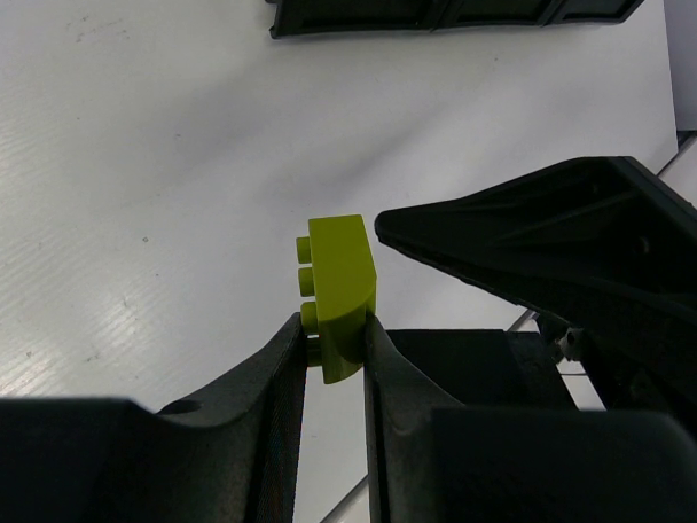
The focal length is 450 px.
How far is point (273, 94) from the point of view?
0.291 meters

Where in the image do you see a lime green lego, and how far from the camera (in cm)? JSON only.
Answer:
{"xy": [339, 290], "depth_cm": 13.5}

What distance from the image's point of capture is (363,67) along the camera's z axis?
0.322m

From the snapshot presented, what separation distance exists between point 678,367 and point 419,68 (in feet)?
0.999

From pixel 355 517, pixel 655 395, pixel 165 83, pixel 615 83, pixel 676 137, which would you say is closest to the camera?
pixel 355 517

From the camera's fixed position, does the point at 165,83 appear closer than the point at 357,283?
No

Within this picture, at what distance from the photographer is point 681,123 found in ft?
1.999

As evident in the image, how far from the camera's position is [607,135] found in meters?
0.498

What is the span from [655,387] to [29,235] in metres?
0.283

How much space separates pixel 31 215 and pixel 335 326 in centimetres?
19.8

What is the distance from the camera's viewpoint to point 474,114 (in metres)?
0.386

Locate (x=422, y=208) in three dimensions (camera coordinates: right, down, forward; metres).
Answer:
(0.025, -0.018, 0.153)

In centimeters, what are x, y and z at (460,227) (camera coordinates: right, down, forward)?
(3.6, -1.1, 14.4)

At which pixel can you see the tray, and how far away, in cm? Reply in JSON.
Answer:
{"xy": [447, 12], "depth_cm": 30.1}

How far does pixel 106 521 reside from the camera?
0.031m

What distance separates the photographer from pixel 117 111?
24.7 cm

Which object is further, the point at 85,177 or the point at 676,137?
the point at 676,137

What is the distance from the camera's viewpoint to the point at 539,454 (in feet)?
0.104

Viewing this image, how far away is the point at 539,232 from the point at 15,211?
0.819ft
